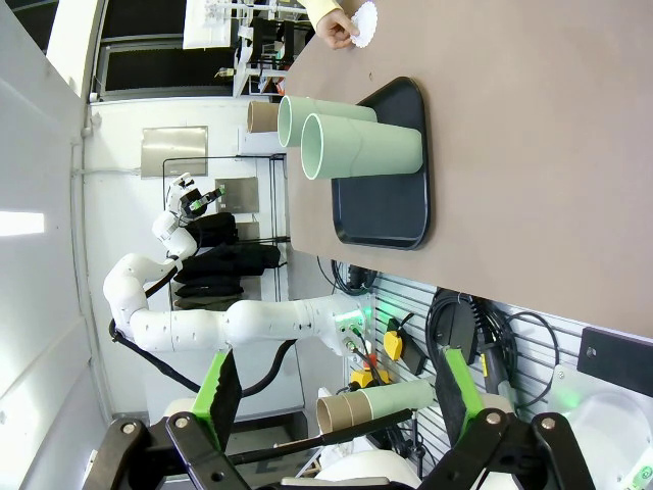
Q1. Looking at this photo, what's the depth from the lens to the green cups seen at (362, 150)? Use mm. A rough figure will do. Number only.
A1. 455

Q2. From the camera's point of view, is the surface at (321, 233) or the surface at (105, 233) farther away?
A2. surface at (105, 233)

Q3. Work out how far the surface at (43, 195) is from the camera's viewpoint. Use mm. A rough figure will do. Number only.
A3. 2530

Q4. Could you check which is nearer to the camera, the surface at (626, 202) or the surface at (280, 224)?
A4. surface at (626, 202)

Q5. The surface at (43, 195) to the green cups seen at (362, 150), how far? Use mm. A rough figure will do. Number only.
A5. 3319

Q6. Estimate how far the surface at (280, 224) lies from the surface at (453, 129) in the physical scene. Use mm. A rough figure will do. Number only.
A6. 4004

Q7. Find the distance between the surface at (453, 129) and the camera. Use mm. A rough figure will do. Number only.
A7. 435

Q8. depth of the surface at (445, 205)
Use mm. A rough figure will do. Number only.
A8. 466

